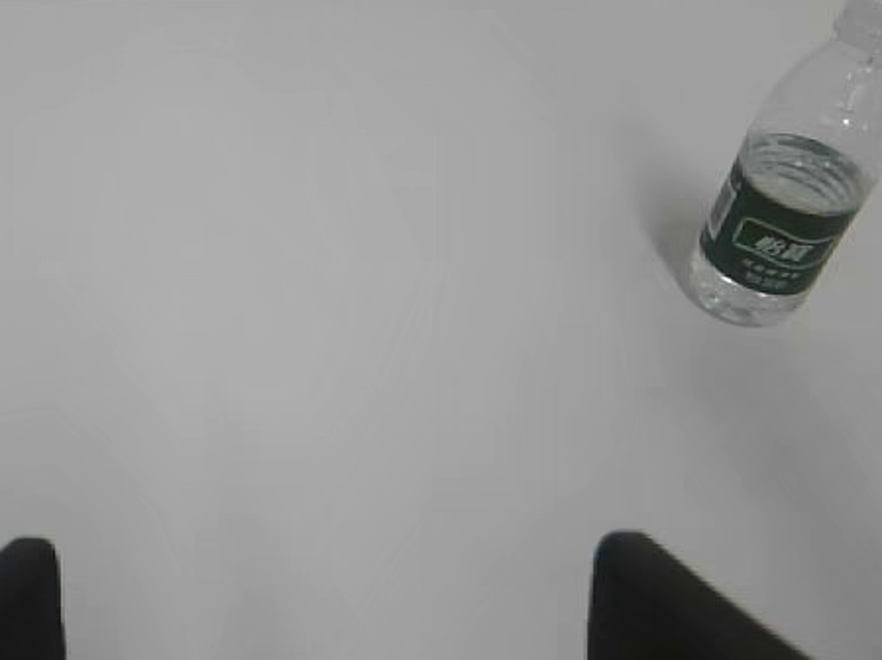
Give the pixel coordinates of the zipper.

zipper not found

Give the pixel coordinates of a bottle.

column 790, row 197

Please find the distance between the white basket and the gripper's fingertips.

not found

